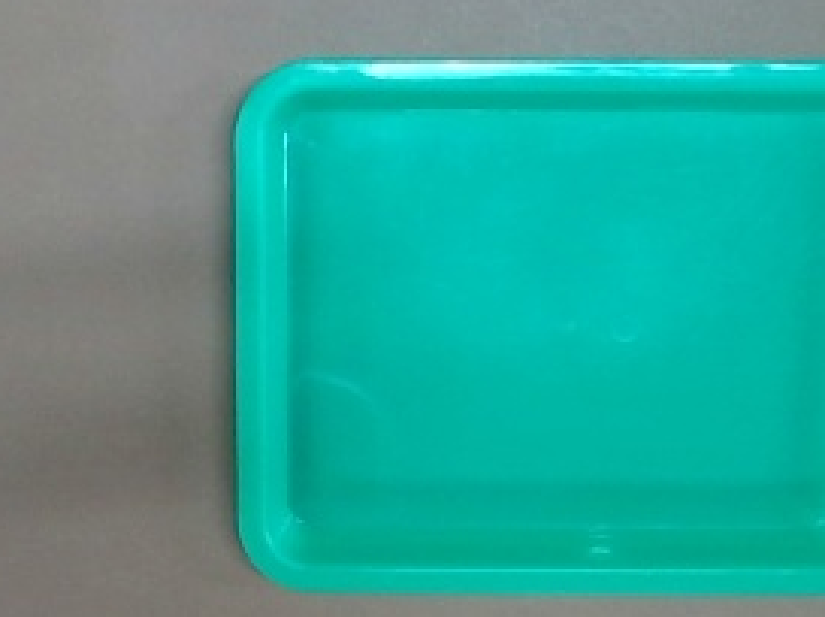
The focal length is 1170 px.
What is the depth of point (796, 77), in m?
0.550
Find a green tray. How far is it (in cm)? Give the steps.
Location: (584, 319)
Opposite edges: (584, 62), (584, 591)
Apparent size = 591 - 62 = 529 px
True size ≈ 26.2 cm
Distance = focal length × true size / apparent size = 1170 × 26.2 / 529 = 57.9 cm
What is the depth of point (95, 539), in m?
0.617
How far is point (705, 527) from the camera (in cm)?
60.4
